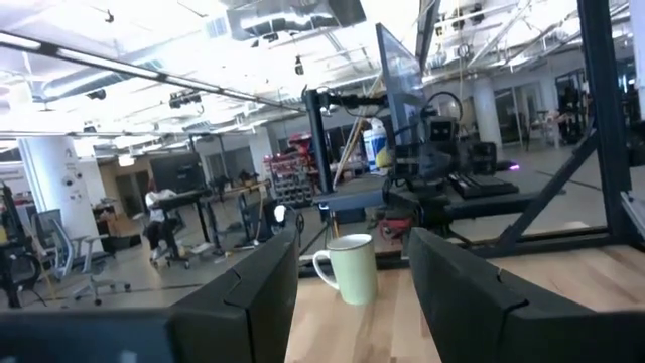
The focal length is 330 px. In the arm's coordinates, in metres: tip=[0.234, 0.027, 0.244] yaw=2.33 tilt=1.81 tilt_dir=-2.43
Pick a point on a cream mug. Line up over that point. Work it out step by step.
Cream mug: at (351, 267)
Going straight down, the gripper lands: below the image
Gap right in the image ≈ -0.004 m
Gap up in the image ≈ 0.417 m
Image right, in the arm's axes = (cos(yaw), sin(yaw)) = (cos(2.33), sin(2.33)) = (-0.688, 0.725)
Image up, in the arm's axes = (-sin(yaw), cos(yaw)) = (-0.725, -0.688)
Move = gap right × image right + gap up × image up = -0.004 × (-0.688, 0.725) + 0.417 × (-0.725, -0.688) = (-0.300, -0.290) m
Goal = tip + move = (0.234, 0.027) + (-0.300, -0.290) = (-0.066, -0.263) m
Length of the move = √((-0.300)² + (-0.290)²) = 0.417 m
Lined up to begin with (within 0.02 m)? 0.417 ≥ 0.02, so no
